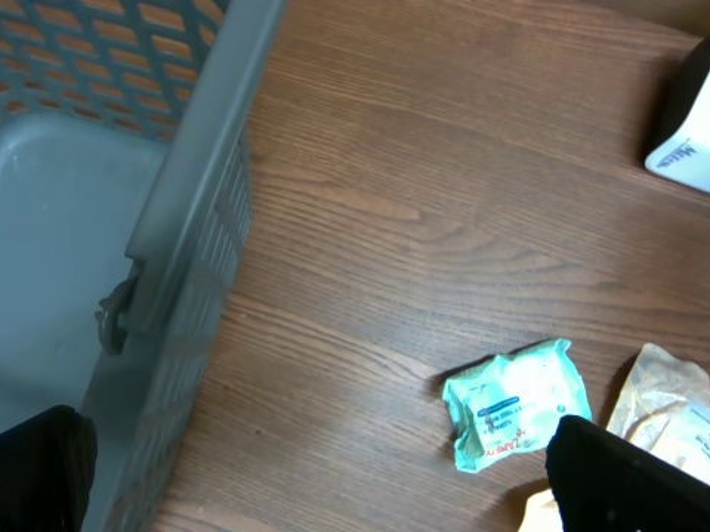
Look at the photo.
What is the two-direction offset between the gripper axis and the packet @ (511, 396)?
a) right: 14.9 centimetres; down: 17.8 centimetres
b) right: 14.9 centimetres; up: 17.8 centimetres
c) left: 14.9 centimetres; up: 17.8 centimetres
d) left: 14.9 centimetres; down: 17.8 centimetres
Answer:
a
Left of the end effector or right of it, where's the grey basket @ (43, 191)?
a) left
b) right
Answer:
a
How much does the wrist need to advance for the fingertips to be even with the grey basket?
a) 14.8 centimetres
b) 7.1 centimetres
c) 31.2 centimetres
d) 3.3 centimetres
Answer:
c
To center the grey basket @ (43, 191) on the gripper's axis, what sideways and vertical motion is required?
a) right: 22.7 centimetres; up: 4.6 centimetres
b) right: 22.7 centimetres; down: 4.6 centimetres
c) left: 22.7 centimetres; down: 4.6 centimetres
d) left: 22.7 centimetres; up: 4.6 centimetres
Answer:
c
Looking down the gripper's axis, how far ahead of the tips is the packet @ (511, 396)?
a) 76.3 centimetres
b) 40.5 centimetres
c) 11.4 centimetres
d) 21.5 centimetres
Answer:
d
